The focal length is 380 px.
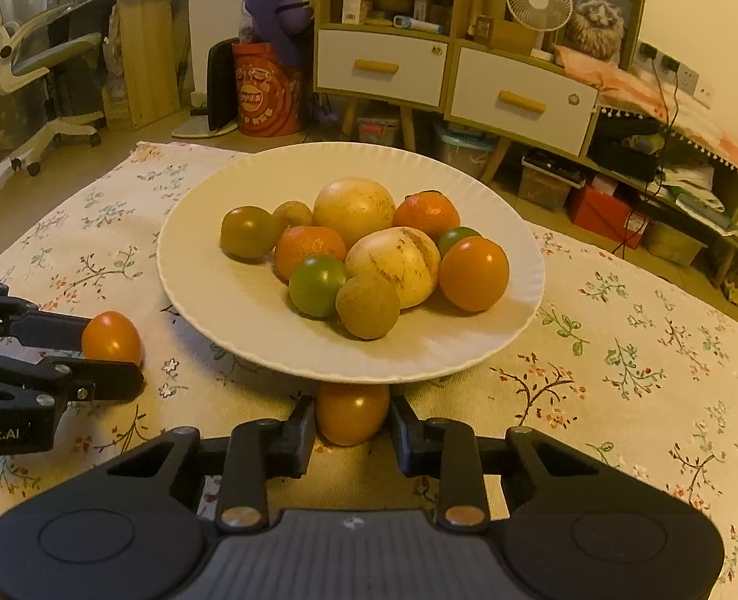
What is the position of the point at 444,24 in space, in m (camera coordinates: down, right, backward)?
(-0.744, 0.210, -0.810)

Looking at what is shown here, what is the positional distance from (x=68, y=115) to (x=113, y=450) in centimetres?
201.3

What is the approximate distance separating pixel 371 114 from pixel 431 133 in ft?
0.615

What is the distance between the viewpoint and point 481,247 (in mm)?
163

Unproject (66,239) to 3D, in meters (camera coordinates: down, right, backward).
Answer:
(-0.053, -0.242, -0.230)

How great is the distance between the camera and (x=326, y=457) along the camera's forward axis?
0.147 metres

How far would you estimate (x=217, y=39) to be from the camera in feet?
3.974

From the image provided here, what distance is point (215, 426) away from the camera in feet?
0.496

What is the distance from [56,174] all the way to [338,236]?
5.079 ft

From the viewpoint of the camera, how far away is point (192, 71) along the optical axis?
1372mm

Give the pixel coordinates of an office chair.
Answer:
(35, 74)

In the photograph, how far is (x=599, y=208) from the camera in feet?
2.895

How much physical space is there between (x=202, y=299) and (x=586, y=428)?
0.191 m

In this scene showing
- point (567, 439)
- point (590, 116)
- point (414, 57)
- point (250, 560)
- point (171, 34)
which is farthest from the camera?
point (171, 34)

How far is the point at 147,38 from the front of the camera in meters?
1.116

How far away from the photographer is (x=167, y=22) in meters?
1.154

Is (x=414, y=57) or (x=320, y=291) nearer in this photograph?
(x=320, y=291)

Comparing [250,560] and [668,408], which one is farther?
[668,408]
